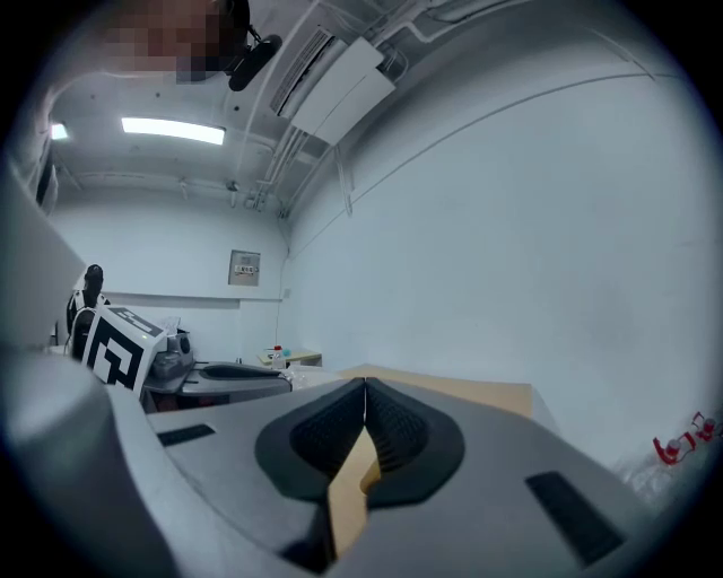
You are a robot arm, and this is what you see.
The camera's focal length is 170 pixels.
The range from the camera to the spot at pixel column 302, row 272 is 2.26 meters.
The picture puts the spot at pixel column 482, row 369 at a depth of 0.66 meters.
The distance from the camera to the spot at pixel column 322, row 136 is 1.35 meters.
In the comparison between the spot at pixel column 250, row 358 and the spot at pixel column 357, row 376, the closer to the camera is the spot at pixel column 357, row 376.
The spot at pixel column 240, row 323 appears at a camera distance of 2.26 meters.
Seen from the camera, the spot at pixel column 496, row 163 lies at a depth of 0.62 meters.
